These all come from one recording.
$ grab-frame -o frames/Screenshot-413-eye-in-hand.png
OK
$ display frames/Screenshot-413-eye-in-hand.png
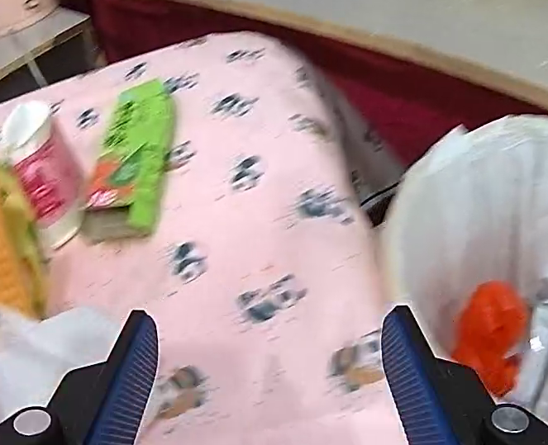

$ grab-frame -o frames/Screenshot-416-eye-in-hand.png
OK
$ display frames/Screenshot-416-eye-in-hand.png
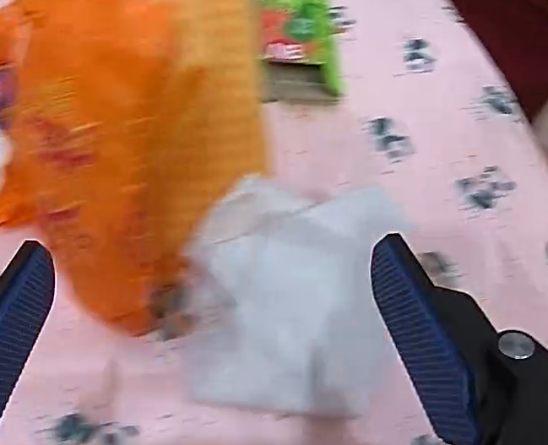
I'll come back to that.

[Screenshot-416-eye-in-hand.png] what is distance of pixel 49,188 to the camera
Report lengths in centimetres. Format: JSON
{"value_cm": 17.6}
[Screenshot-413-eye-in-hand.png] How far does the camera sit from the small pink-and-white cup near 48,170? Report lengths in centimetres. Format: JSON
{"value_cm": 32.8}
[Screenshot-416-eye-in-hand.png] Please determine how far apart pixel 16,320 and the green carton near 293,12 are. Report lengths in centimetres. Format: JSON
{"value_cm": 29.0}
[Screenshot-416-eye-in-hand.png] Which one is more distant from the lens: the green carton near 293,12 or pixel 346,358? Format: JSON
{"value": "green carton near 293,12"}
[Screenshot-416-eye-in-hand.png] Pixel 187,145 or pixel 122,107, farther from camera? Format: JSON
{"value": "pixel 187,145"}
